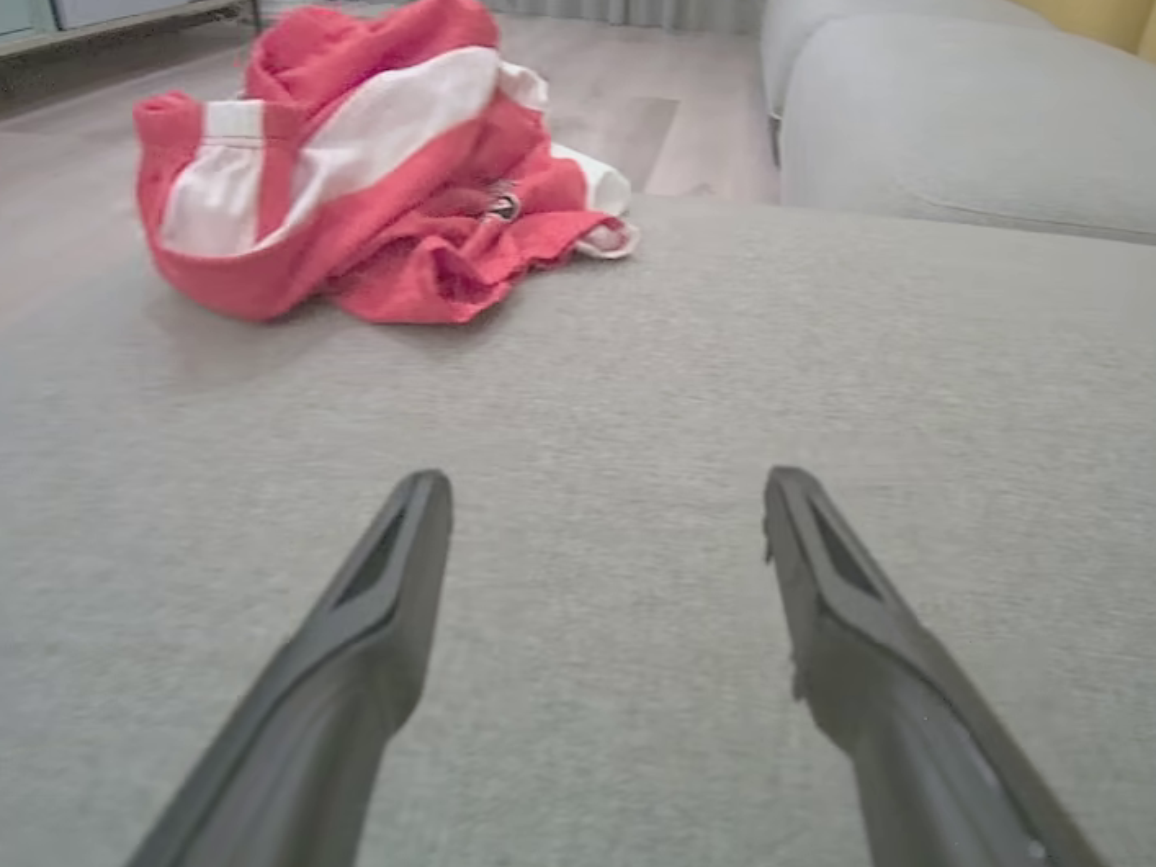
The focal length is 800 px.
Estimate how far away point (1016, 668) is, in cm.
20.2
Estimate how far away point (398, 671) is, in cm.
8.3
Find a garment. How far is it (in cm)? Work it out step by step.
Location: (375, 187)
Edges: (138, 190), (556, 147)
Apparent span = √((556 − 138)² + (190 − 147)²) = 420 px
True span ≈ 19.0 cm
Depth = focal length × true span ÷ apparent span = 800 × 19.0 ÷ 420 = 36.2 cm
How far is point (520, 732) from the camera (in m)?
0.189
